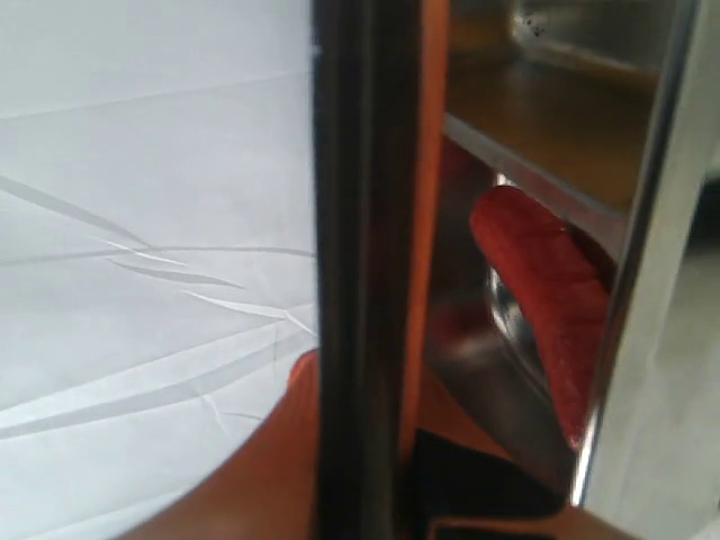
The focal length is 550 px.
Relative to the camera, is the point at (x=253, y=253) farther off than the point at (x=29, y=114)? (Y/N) Y
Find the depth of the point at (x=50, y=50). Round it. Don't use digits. eighteen inches
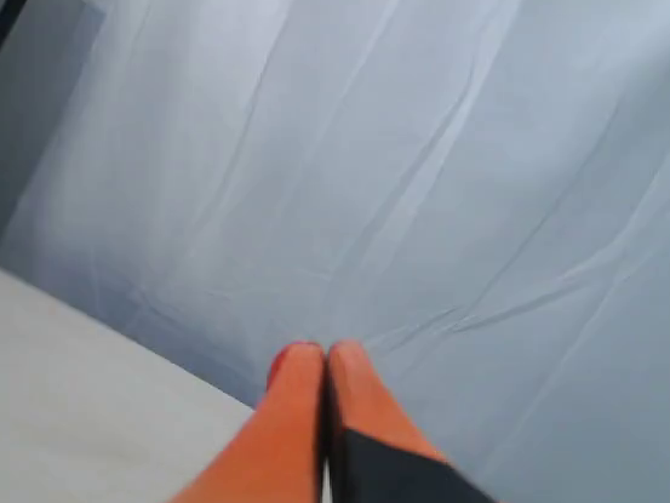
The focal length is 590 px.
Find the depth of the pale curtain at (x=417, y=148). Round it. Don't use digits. twenty-seven inches
